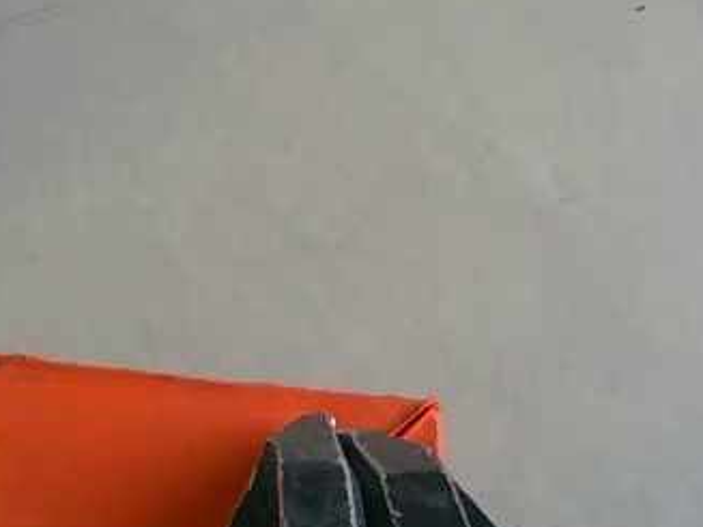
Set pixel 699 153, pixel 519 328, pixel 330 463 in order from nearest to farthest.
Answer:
pixel 330 463, pixel 519 328, pixel 699 153

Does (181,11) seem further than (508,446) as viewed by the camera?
Yes

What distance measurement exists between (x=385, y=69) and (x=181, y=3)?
4.0 cm

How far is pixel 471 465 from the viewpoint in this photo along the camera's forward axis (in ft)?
0.361

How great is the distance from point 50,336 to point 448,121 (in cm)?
7.6

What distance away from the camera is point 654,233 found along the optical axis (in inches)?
5.55

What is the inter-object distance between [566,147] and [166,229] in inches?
2.77

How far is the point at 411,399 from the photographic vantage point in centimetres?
11.5

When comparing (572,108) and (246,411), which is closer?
(246,411)

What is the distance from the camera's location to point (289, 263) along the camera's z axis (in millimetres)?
125

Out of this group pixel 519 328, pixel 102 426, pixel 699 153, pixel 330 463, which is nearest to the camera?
pixel 330 463

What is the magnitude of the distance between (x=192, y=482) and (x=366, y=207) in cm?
5.4

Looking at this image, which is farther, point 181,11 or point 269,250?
point 181,11

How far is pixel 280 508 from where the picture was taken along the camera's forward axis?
0.071m

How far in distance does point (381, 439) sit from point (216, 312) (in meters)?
0.037

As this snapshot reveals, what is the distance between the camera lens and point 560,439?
11.5 centimetres

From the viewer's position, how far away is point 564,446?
114 mm

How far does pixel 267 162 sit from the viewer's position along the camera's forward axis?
0.136m

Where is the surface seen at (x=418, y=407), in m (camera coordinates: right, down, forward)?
(0.009, 0.020, 0.113)

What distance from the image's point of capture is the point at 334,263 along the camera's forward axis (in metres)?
0.126

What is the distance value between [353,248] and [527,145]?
0.040 metres

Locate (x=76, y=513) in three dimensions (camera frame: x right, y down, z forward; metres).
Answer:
(-0.032, 0.029, 0.093)

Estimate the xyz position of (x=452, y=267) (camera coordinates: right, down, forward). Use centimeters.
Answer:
(1.5, 0.1, 13.0)
